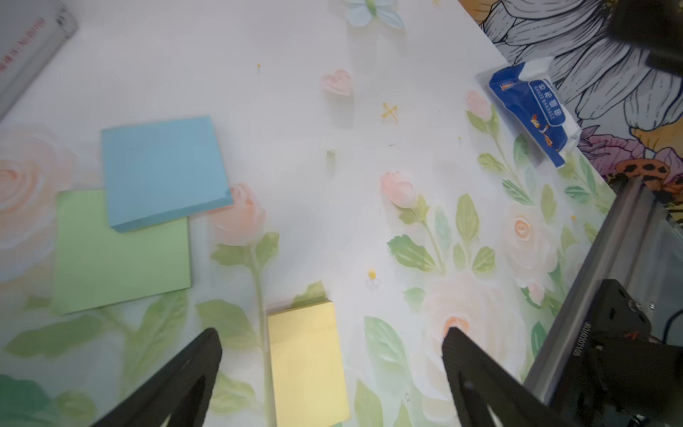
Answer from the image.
How far forward until the jaws are level with the green square at (x=110, y=266)? Answer in metres. Digits only.
Answer: 0.070
How much lateral travel brings the tool tip in line with the green square at (x=110, y=266)? Answer in metres.
Answer: 0.157 to the left
